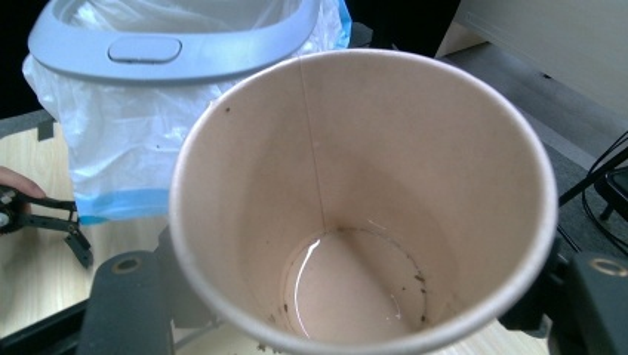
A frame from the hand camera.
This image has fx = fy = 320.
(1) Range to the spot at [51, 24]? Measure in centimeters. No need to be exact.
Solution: 20 centimeters.
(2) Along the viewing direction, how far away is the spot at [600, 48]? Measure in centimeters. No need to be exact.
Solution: 117 centimeters.
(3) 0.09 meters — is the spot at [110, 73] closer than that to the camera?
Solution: Nope.
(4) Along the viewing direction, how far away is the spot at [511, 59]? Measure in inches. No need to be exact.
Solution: 72 inches.
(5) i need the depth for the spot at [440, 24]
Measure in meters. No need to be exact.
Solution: 1.24 meters.
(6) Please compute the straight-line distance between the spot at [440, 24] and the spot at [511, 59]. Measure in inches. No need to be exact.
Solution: 35 inches.
